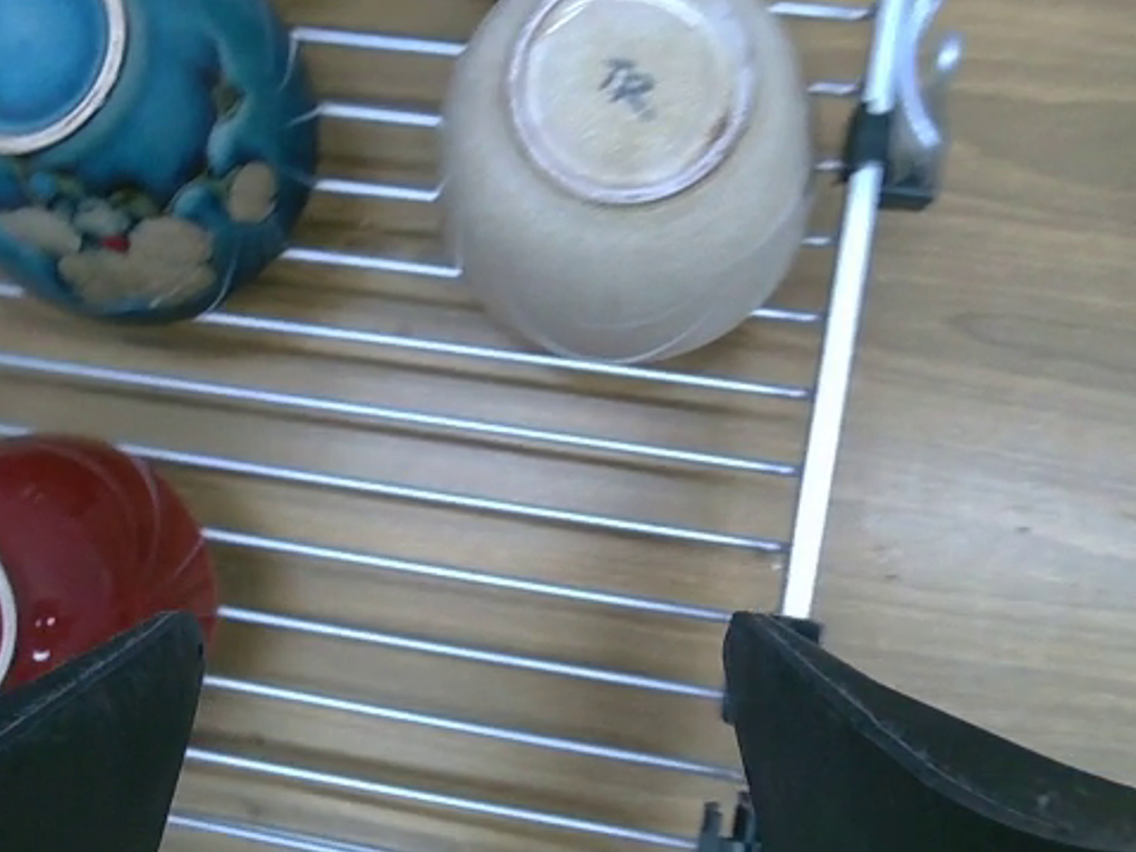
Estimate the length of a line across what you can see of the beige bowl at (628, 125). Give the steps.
Actual size ~ 9.7 cm
Edges: (442, 162), (809, 141)
Apparent size = sqrt((809 - 442)**2 + (162 - 141)**2) = 368 px
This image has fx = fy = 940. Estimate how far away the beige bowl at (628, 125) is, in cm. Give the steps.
Distance = focal length * actual size / apparent size = 940 * 9.7 / 368 = 24.8 cm
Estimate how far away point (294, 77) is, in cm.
28.6
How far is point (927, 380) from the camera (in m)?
0.32
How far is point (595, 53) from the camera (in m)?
0.23
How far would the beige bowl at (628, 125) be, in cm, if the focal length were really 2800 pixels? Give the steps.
Distance = focal length * actual size / apparent size = 2800 * 9.7 / 368 = 73.8 cm
